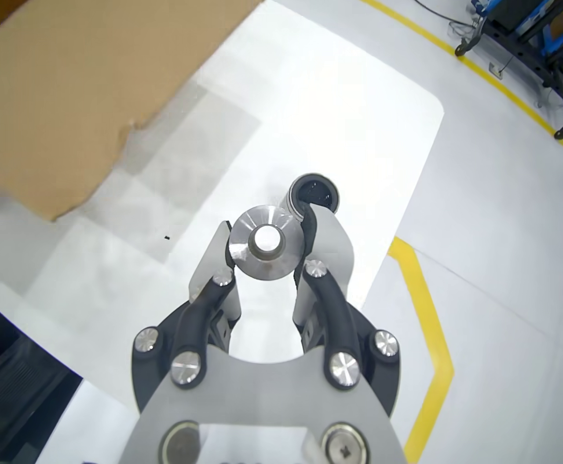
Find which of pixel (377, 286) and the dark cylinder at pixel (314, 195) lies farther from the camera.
Pixel (377, 286) is further.
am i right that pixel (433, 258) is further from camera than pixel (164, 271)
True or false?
true
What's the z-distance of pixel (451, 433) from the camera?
Approximately 79.3 centimetres.
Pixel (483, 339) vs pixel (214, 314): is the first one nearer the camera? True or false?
false
